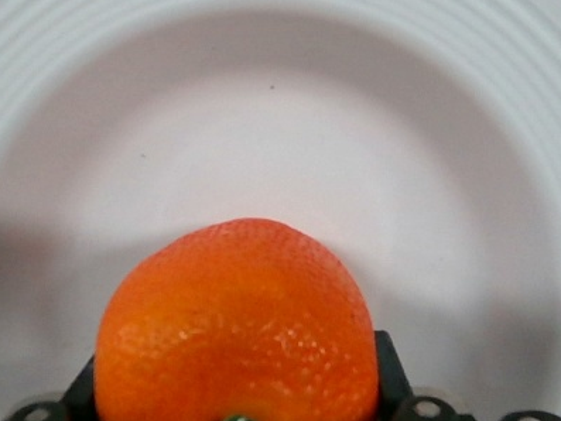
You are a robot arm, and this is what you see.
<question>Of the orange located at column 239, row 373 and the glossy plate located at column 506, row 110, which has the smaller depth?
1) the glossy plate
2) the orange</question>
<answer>2</answer>
